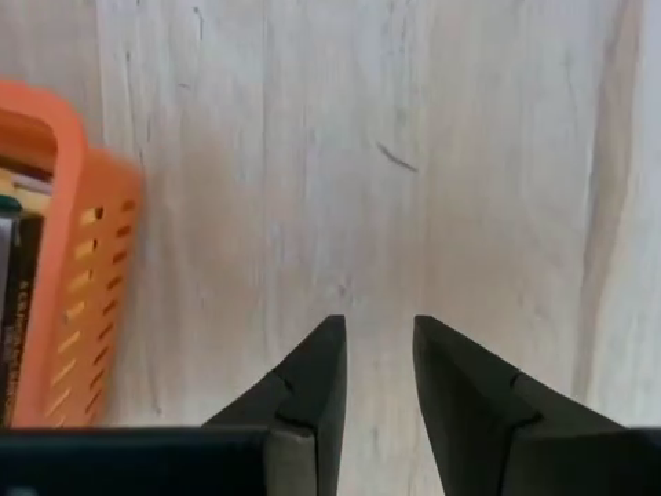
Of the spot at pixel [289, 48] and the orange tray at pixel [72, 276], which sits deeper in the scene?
the spot at pixel [289, 48]
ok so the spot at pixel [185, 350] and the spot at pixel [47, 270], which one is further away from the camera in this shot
the spot at pixel [185, 350]
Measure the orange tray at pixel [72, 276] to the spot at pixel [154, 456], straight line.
6.9 cm
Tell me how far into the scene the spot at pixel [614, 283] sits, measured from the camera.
13.0 cm
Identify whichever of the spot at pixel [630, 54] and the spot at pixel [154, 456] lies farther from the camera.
the spot at pixel [630, 54]
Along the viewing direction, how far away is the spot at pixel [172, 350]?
13.8 cm
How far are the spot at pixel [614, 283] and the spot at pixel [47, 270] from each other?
14.6 cm
